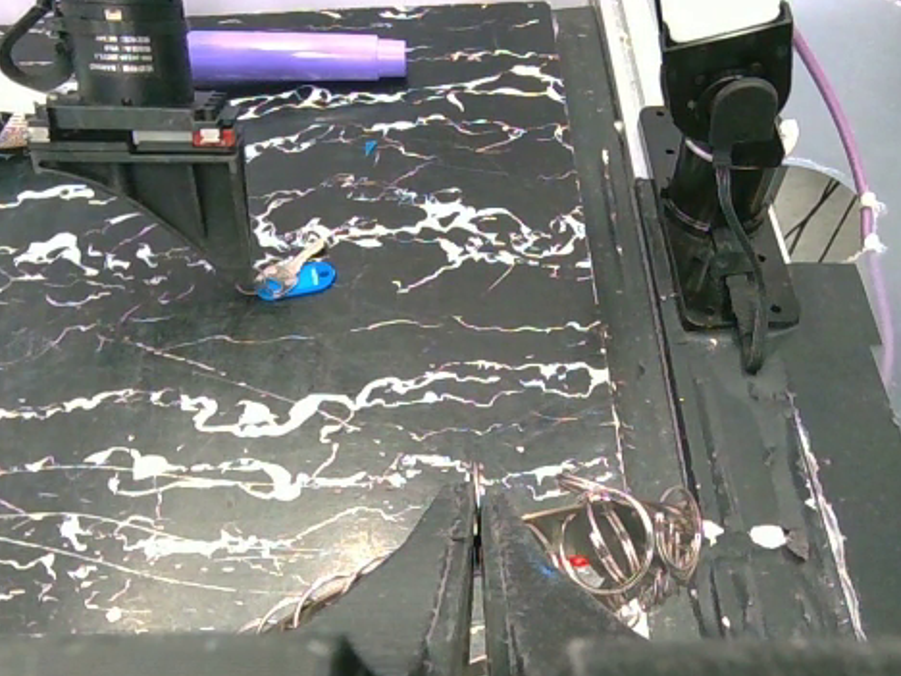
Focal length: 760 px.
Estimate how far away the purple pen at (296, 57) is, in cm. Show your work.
Real size ≈ 3.3 cm
Opposite edges: (296, 33), (296, 81)
Size in pixels = 81 - 33 = 48 px
Distance from the camera = focal length × real size / size in pixels = 760 × 3.3 / 48 = 52.2 cm
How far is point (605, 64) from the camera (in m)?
0.601
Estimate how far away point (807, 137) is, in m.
0.538
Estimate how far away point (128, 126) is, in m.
0.362
